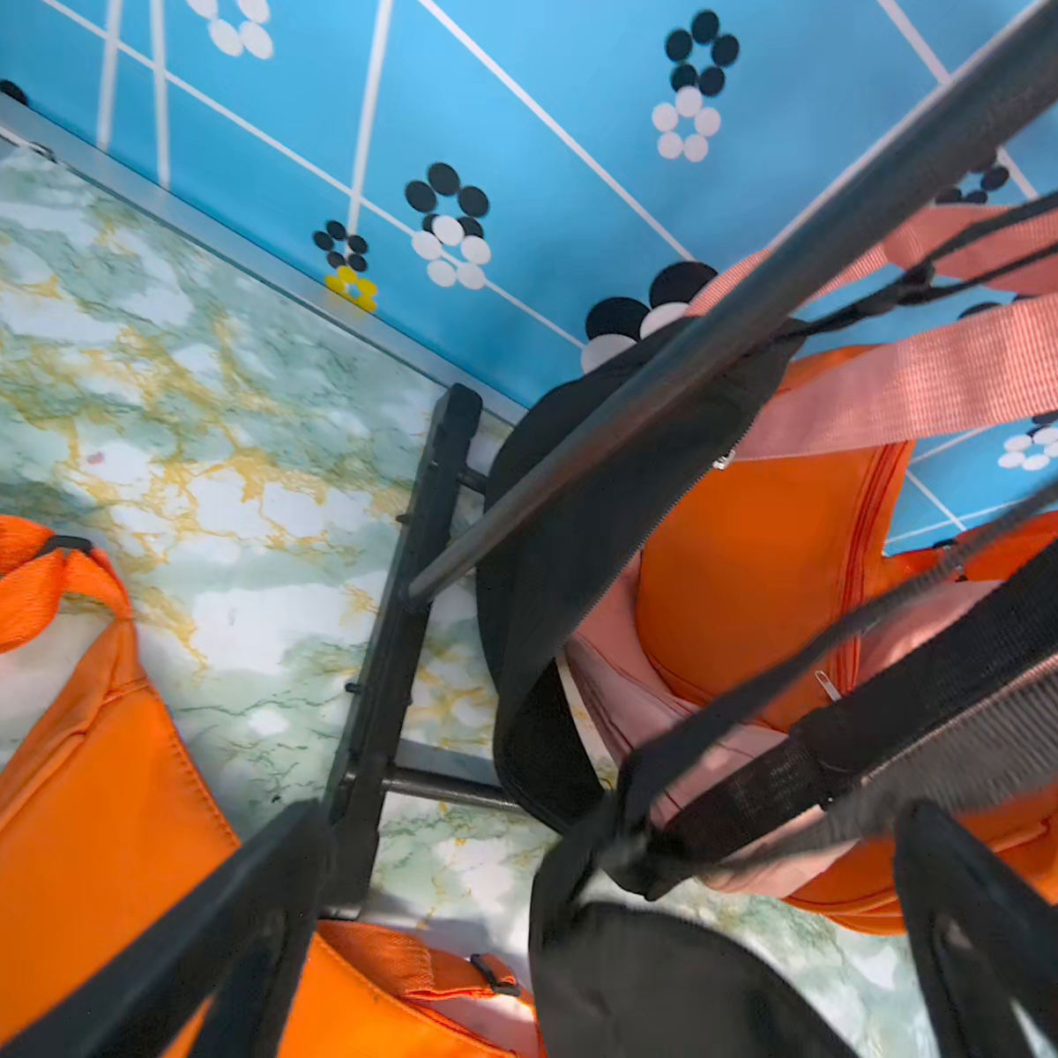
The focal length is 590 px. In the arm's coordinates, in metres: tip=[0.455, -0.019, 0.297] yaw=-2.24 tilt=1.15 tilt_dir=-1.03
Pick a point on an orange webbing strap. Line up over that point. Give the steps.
Orange webbing strap: at (421, 975)
Where the gripper would land: (232, 871)
Error right in the picture: about 0.090 m
Error up in the picture: about -0.040 m
Picture right, in the arm's axes = (cos(yaw), sin(yaw)) = (cos(-2.24), sin(-2.24)) = (-0.620, -0.784)
Picture up, in the arm's axes = (-sin(yaw), cos(yaw)) = (0.784, -0.620)
Move = error right * picture right + error up * picture up = 0.090 * (-0.620, -0.784) + (-0.040) * (0.784, -0.620) = (-0.087, -0.046) m
Goal = tip + move = (0.455, -0.019) + (-0.087, -0.046) = (0.368, -0.065) m
Distance to move = sqrt((-0.087)^2 + (-0.046)^2) = 0.098 m
Already lined up (within 0.02 m)? 0.098 >= 0.02, so no
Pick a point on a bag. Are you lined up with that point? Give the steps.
Bag: at (39, 879)
Where the gripper would land: (232, 871)
Error right in the picture: about -0.070 m
Error up in the picture: about -0.003 m
Picture right, in the arm's axes = (cos(yaw), sin(yaw)) = (cos(-2.24), sin(-2.24)) = (-0.620, -0.784)
Picture up, in the arm's axes = (-sin(yaw), cos(yaw)) = (0.784, -0.620)
Move = error right * picture right + error up * picture up = -0.070 * (-0.620, -0.784) + (-0.003) * (0.784, -0.620) = (0.041, 0.057) m
Goal = tip + move = (0.455, -0.019) + (0.041, 0.057) = (0.496, 0.038) m
Distance to move = sqrt(0.041^2 + 0.057^2) = 0.070 m
Lined up (within 0.02 m)? 0.070 >= 0.02, so no
